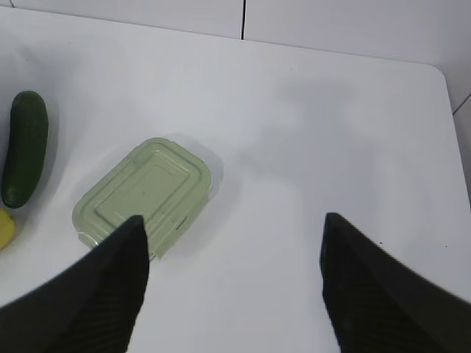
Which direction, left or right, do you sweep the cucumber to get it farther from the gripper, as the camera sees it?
Left
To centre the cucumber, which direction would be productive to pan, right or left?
Left
